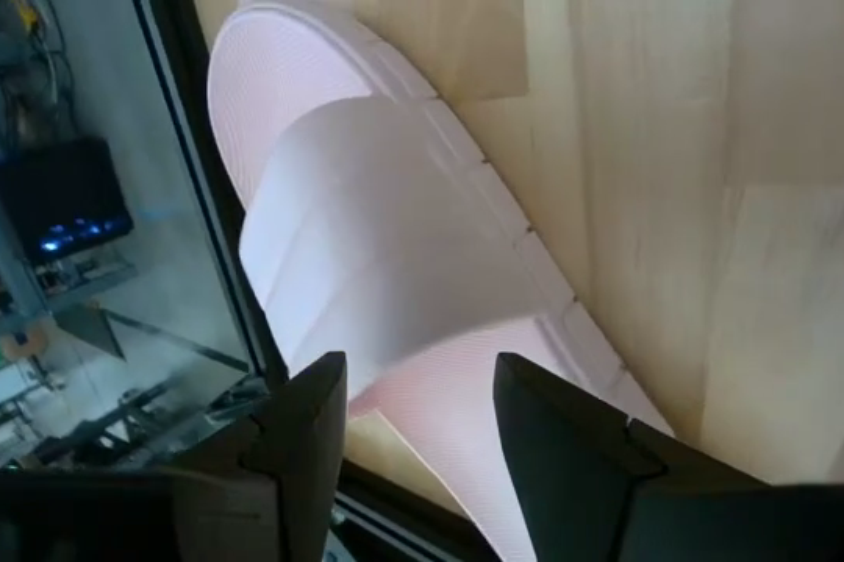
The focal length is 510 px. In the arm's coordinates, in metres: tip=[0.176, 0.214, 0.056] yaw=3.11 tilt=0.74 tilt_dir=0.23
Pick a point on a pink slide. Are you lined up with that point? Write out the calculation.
Pink slide: at (402, 272)
Going straight down, the gripper lands at: (502, 311)
Offset right in the picture ≈ -0.022 m
Offset up in the picture ≈ 0.008 m
Picture right, in the arm's axes = (cos(yaw), sin(yaw)) = (cos(3.11), sin(3.11)) = (-1.000, 0.032)
Picture up, in the arm's axes = (-sin(yaw), cos(yaw)) = (-0.032, -1.000)
Move = offset right · picture right + offset up · picture up = -0.022 · (-1.000, 0.032) + 0.008 · (-0.032, -1.000) = (0.022, -0.009) m
Goal = tip + move = (0.176, 0.214) + (0.022, -0.009) = (0.198, 0.205) m
Distance to move = √(0.022² + (-0.009)²) = 0.024 m
Lined up (within 0.02 m)? 0.024 ≥ 0.02, so no
